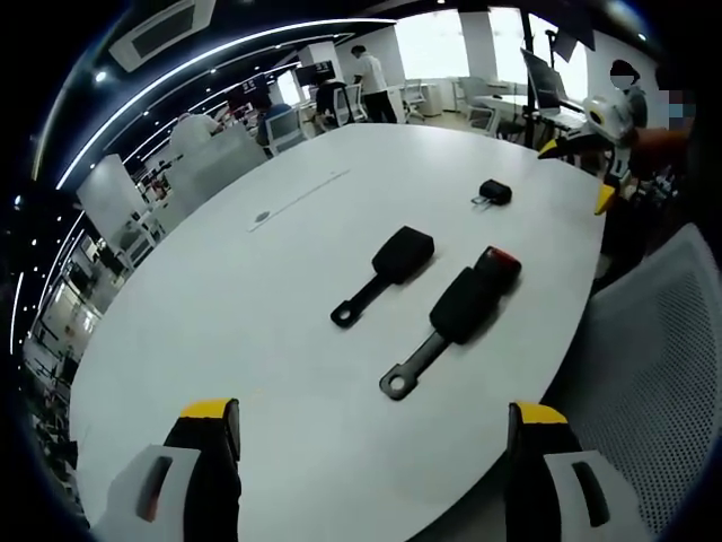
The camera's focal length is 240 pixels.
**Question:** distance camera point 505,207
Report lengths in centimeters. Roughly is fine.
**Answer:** 34 centimeters

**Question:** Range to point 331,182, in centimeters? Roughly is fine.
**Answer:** 51 centimeters

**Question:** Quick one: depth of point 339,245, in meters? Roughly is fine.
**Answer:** 0.36 meters

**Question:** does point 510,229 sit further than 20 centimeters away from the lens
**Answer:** Yes

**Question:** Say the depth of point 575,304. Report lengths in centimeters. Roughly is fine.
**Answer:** 21 centimeters

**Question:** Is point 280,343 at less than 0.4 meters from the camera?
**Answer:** Yes

